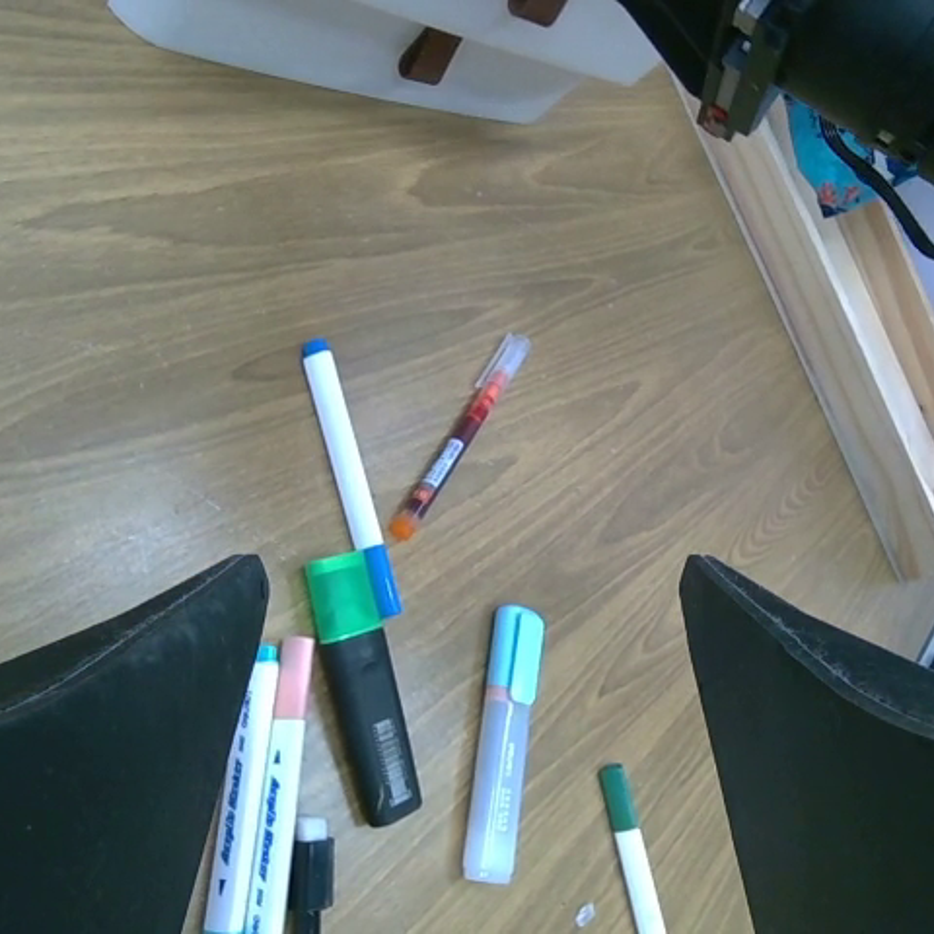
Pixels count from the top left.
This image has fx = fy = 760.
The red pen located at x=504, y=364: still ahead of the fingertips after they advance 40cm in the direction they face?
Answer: no
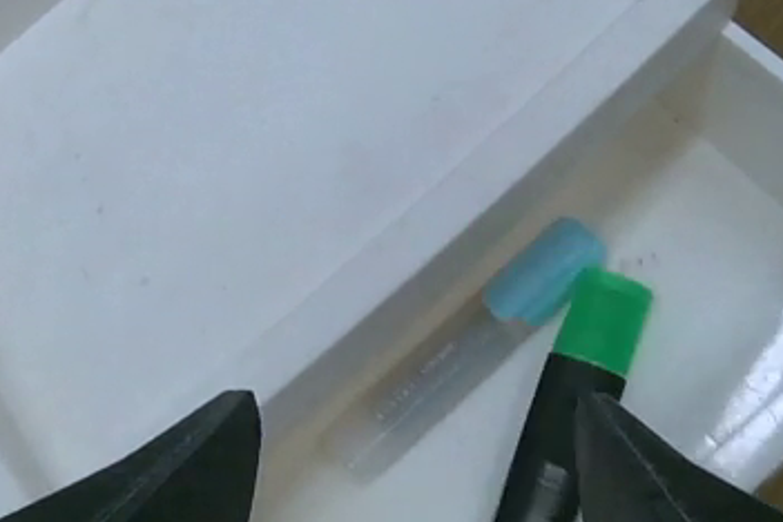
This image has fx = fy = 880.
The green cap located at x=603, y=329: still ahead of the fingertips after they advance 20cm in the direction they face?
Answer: no
